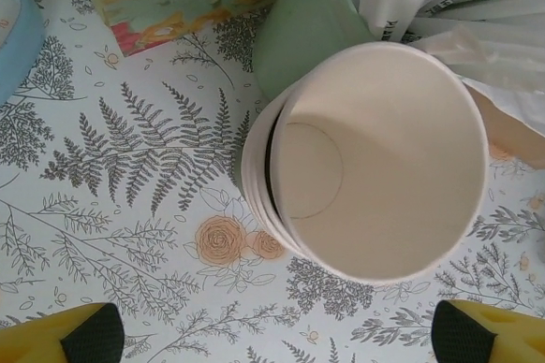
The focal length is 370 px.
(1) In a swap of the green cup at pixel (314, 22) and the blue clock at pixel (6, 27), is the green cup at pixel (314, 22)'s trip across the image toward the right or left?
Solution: Left.
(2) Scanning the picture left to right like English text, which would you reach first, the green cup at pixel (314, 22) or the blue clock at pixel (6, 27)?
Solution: The blue clock.
